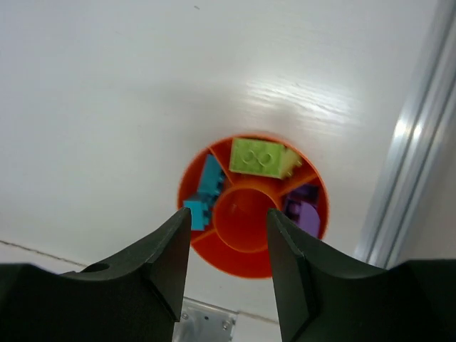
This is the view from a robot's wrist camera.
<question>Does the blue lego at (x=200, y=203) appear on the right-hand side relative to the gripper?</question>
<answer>No</answer>
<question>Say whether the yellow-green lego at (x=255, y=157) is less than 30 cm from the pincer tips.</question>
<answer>Yes</answer>
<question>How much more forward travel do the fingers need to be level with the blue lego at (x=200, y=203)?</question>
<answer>0.082 m</answer>
